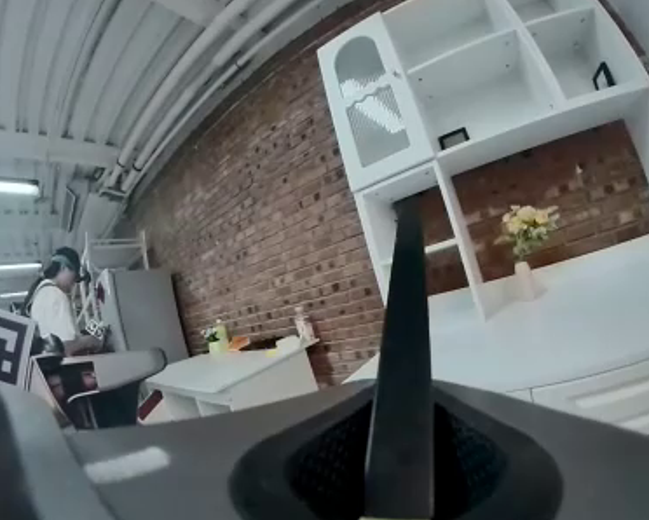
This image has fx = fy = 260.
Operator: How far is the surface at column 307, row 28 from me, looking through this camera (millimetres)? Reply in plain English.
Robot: The surface at column 307, row 28 appears at a camera distance of 1357mm.
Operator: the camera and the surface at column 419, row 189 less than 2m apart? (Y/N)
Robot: Y.
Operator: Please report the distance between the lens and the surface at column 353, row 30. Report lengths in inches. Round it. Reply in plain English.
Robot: In camera coordinates, the surface at column 353, row 30 has a depth of 31in.
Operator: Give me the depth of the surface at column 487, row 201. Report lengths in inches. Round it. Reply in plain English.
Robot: The distance between the lens and the surface at column 487, row 201 is 33in.
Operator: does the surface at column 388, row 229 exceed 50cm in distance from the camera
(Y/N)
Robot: Y.
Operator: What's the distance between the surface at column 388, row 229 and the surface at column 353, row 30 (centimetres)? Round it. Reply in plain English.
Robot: Going straight from the surface at column 388, row 229 to the surface at column 353, row 30 covers 78cm.
